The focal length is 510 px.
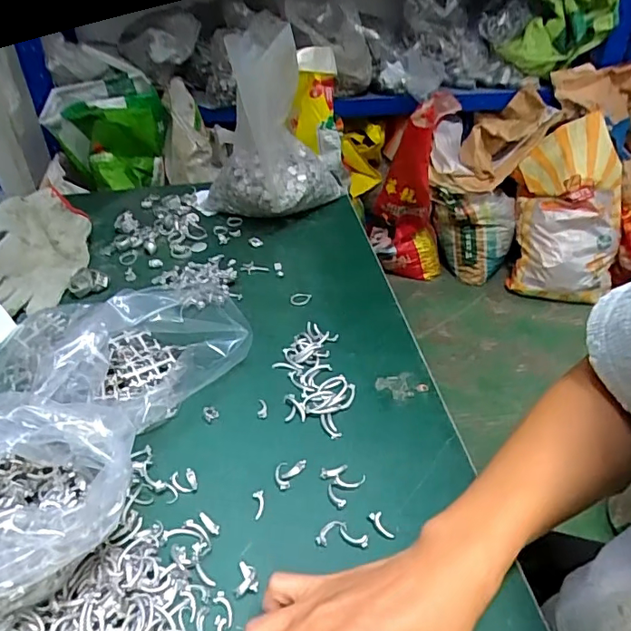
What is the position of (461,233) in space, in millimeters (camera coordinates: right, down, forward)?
(521, -294, 1825)

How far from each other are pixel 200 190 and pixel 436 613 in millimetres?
630

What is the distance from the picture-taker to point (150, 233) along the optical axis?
2.161 feet

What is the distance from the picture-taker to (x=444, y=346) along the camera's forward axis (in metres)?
1.575

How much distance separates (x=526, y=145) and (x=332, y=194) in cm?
132.1

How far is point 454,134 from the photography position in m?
1.777

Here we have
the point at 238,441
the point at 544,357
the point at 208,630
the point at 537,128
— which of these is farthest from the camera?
the point at 537,128

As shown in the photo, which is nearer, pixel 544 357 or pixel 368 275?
pixel 368 275

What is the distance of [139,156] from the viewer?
56.01 inches

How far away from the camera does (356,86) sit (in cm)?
161.5

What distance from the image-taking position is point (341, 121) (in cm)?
171.6

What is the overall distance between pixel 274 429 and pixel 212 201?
0.395 m

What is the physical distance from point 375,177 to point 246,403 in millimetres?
1538

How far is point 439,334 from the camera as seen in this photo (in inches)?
64.49

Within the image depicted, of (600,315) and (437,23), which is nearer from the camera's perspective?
(600,315)

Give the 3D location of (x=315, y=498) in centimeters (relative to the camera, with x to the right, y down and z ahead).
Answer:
(0.0, 13.3, 37.2)

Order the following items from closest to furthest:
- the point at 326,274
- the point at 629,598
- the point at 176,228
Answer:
the point at 629,598, the point at 326,274, the point at 176,228

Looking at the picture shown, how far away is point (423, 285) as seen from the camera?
1879 mm

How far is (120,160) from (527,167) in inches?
50.50

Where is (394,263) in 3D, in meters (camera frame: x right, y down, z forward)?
(0.288, -0.190, 1.855)

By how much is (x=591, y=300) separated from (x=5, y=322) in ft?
5.611

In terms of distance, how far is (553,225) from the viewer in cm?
168.8

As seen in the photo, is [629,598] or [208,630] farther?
[208,630]
